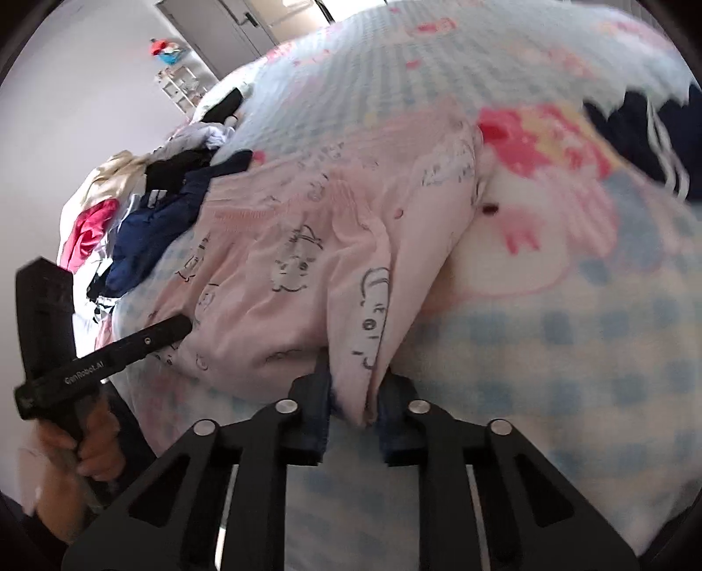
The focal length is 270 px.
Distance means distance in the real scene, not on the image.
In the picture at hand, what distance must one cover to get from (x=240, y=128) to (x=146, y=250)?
1.081ft

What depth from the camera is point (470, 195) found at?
0.127 meters

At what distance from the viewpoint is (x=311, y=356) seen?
119mm

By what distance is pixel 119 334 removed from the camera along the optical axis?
22.9 centimetres

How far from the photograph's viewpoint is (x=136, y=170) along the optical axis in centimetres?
31.8

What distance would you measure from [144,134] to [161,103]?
0.352 meters

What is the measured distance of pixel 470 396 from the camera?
0.299 ft

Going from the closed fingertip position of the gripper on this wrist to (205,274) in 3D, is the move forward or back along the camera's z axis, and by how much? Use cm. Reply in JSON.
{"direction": "forward", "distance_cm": 4.8}

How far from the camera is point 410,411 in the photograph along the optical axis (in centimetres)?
7.5

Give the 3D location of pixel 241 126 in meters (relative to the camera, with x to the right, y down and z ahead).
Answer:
(-0.226, -0.336, 0.463)

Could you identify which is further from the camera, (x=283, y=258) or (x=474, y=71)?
(x=474, y=71)

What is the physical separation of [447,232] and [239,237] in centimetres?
14.1

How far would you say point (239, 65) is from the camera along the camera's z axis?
1881 millimetres

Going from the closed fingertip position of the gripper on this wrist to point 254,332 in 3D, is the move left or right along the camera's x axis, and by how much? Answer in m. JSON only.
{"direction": "left", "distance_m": 0.048}

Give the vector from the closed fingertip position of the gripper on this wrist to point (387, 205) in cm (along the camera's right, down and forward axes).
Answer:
(2.0, -8.1, 1.4)

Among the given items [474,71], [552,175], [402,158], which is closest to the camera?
[552,175]

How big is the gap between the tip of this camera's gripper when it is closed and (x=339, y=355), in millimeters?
30

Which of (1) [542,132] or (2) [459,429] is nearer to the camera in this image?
(2) [459,429]

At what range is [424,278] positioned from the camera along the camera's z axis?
0.361 ft

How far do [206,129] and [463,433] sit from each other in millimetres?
621

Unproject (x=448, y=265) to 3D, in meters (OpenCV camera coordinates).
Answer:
(0.048, -0.010, 0.125)

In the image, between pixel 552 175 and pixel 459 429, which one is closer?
pixel 459 429

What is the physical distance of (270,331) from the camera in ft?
0.405

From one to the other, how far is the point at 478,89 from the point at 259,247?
268 millimetres

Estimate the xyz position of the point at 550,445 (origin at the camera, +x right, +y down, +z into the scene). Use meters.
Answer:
(0.075, 0.059, 0.066)

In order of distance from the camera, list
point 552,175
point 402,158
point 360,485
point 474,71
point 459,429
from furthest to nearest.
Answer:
point 474,71 → point 402,158 → point 552,175 → point 360,485 → point 459,429

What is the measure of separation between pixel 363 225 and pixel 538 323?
0.317 feet
